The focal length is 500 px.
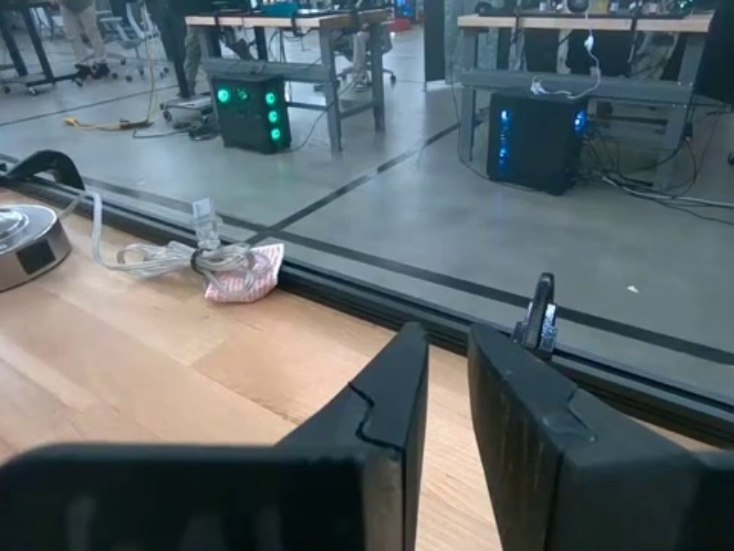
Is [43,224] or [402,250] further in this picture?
[402,250]

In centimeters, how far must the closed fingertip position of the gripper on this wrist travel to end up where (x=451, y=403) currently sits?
20.6

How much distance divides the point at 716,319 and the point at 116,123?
3892mm

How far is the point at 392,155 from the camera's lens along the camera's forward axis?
2943 mm

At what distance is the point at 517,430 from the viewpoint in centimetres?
7.2

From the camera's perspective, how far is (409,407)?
0.226 ft

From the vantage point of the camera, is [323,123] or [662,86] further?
[323,123]

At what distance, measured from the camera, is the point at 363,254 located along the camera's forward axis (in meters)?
1.97

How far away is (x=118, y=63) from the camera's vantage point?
4.44 meters

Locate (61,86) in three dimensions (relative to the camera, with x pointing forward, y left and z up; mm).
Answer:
(4787, 2814, 1749)

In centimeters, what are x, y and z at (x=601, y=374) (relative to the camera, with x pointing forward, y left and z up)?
(28.8, -14.1, -5.9)

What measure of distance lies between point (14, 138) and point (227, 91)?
1.56 m

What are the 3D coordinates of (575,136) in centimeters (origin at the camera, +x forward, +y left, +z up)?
(228.2, -98.8, 65.4)

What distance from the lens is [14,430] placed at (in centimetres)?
30.6

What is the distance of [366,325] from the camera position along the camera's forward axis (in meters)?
0.37

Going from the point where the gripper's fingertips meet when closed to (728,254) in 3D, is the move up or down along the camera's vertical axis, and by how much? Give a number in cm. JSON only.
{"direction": "up", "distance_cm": 9.8}

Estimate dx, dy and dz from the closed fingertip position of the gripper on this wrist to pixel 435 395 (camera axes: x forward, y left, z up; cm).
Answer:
(20.0, -2.5, -5.6)

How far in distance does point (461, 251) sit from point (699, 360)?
891 mm

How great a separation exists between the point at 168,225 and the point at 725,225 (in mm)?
2263

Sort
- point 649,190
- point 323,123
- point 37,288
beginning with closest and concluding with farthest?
1. point 37,288
2. point 649,190
3. point 323,123

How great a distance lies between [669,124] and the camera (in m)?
2.37

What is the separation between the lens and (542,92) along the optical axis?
7.693 ft

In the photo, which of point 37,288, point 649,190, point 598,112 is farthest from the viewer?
point 598,112

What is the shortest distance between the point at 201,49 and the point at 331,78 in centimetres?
106.1

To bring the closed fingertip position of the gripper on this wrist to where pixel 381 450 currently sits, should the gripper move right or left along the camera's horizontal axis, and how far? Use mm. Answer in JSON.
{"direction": "left", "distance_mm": 17}

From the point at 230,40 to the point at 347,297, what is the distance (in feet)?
10.73

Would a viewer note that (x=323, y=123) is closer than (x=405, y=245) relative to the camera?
No
